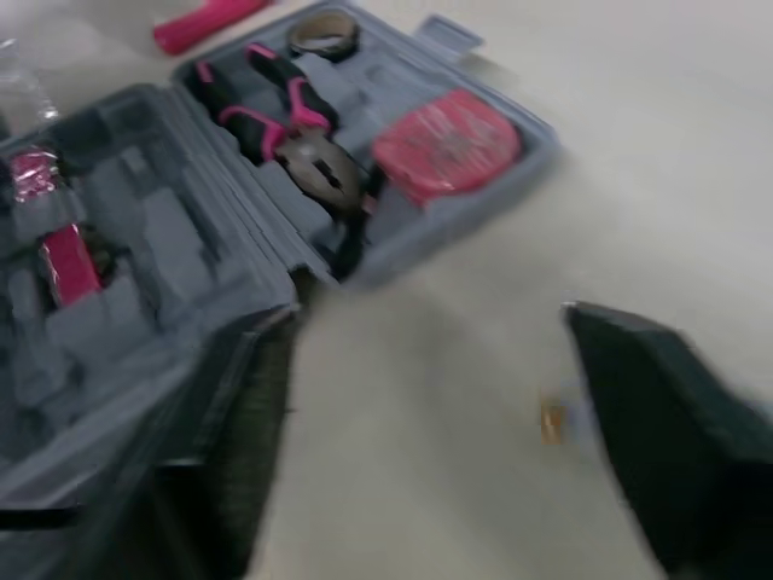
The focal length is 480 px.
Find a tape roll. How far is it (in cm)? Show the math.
Position in the image: (329, 35)
Opposite edges: (293, 28), (358, 40)
Apparent size = √((358 - 293)² + (40 - 28)²) = 66 px
Real size ≈ 4.2 cm
Depth = focal length × real size / apparent size = 480 × 4.2 / 66 = 30.5 cm
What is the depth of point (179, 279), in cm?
20.2
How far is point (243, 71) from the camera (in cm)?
28.1
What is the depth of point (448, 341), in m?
0.180
